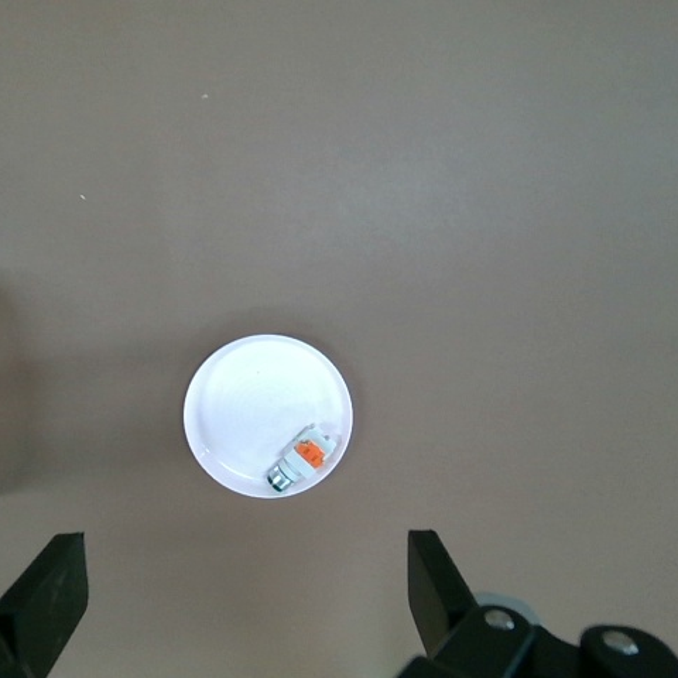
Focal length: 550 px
how far is the hand from the pink plate seen at (267, 414) at the finger tips -> 0.448 m.
